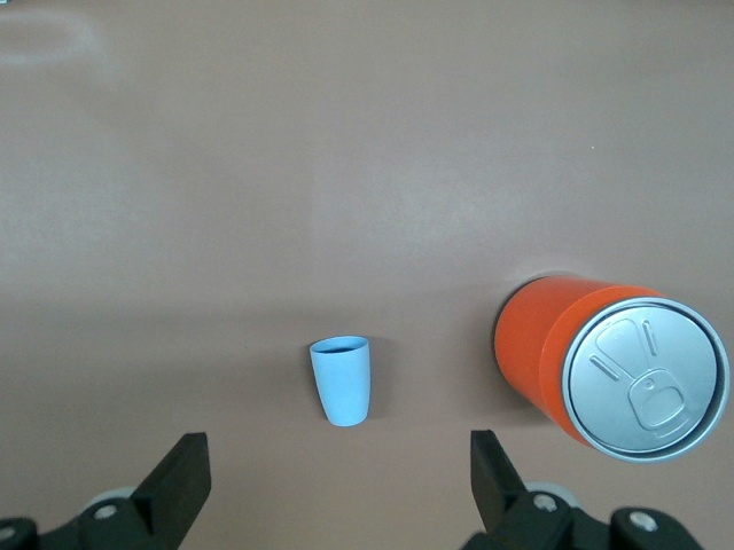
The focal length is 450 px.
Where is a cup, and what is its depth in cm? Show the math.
Pixel: (340, 358)
Endpoints: (338, 336), (344, 425)
Size in pixels = √((344 - 338)² + (425 - 336)²) = 89 px
Actual size ≈ 12.0 cm
Distance = focal length × actual size / size in pixels = 450 × 12.0 / 89 = 60.7 cm
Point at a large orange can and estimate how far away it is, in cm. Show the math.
Pixel: (625, 367)
Endpoints: (574, 437), (649, 288)
Size in pixels = √((649 - 574)² + (437 - 288)²) = 167 px
Actual size ≈ 16.5 cm
Distance = focal length × actual size / size in pixels = 450 × 16.5 / 167 = 44.5 cm
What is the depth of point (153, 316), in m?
0.627
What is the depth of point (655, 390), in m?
0.431
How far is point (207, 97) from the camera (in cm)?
60.4
